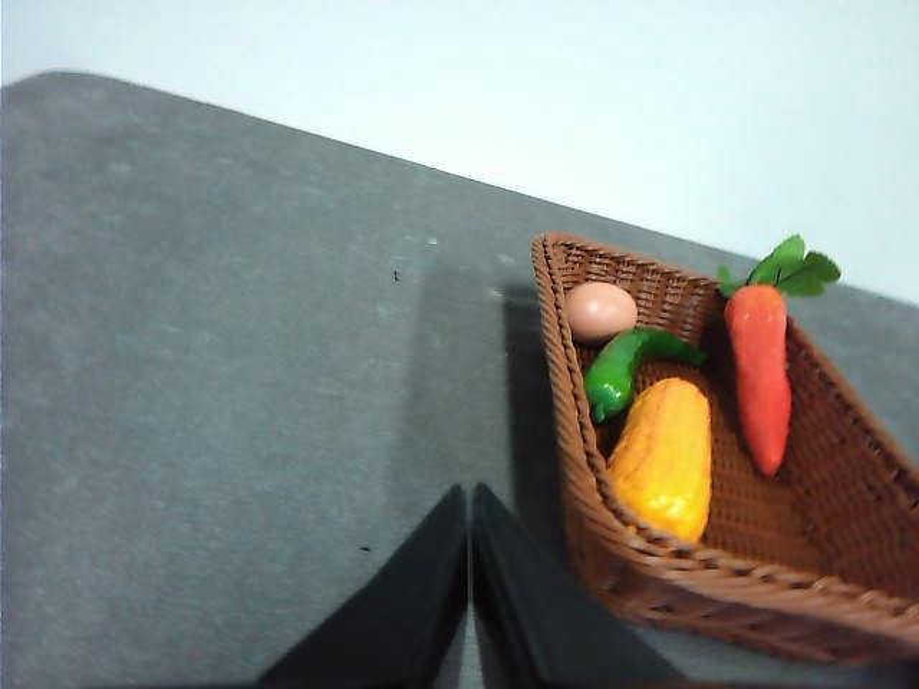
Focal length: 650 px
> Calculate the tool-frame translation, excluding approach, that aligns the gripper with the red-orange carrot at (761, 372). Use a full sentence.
The alignment correction needed for the red-orange carrot at (761, 372) in the gripper's own frame is 18.1 cm to the right and 8.8 cm down.
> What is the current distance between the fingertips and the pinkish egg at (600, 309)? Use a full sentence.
The gap from the gripper tips to the pinkish egg at (600, 309) is around 32.4 cm.
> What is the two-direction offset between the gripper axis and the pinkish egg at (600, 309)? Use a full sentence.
To center the pinkish egg at (600, 309) on the tool axis, the gripper moves 8.5 cm to the right and 5.8 cm down.
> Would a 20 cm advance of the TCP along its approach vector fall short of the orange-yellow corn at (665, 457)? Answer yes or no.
no
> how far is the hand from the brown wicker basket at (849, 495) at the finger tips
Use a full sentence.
From the end effector fingertips to the brown wicker basket at (849, 495) it is 30.0 cm.
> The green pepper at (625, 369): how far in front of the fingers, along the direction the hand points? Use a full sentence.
Depth-wise, along the approach, the green pepper at (625, 369) lies in front of the fingers by 24.1 cm.
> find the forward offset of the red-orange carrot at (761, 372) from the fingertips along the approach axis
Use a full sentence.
Depth-wise, along the approach, the red-orange carrot at (761, 372) lies in front of the fingers by 27.3 cm.
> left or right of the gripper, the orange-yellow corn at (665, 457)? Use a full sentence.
The orange-yellow corn at (665, 457) lies to the gripper's right.
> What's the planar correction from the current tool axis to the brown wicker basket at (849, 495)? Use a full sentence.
The alignment correction needed for the brown wicker basket at (849, 495) in the gripper's own frame is 19.7 cm to the right and 12.3 cm down.
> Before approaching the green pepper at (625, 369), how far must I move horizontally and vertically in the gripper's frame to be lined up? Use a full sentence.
Aligning the claw with the green pepper at (625, 369) in the gripper's frame takes 8.8 cm to the right and 7.3 cm down.
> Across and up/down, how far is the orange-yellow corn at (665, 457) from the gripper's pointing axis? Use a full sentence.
The in-plane displacement from the gripper axis to the orange-yellow corn at (665, 457) amounts to 8.5 cm to the right and 7.6 cm down.
